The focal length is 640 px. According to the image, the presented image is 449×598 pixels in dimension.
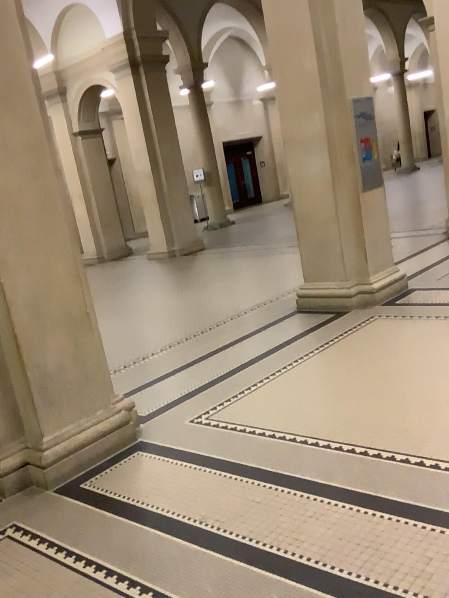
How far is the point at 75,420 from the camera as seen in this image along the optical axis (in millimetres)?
4089

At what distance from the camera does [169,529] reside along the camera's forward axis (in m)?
3.11

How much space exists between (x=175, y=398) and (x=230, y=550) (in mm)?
2022

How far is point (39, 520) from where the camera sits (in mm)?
3422

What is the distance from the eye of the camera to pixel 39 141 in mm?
3923

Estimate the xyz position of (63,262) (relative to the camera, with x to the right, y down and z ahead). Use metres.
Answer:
(-1.03, -0.23, 4.09)

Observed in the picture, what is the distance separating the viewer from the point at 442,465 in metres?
3.26

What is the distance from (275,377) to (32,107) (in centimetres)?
257

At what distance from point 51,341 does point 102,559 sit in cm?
149

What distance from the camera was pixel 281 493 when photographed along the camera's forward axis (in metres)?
3.28

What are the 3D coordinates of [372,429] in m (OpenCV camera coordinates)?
(0.88, 0.77, 3.82)

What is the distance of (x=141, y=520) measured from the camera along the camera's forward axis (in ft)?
10.6

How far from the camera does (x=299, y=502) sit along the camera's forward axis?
10.4 ft

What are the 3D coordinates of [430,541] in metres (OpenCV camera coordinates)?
(0.85, 1.00, 2.66)

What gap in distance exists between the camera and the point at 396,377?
4.50 metres
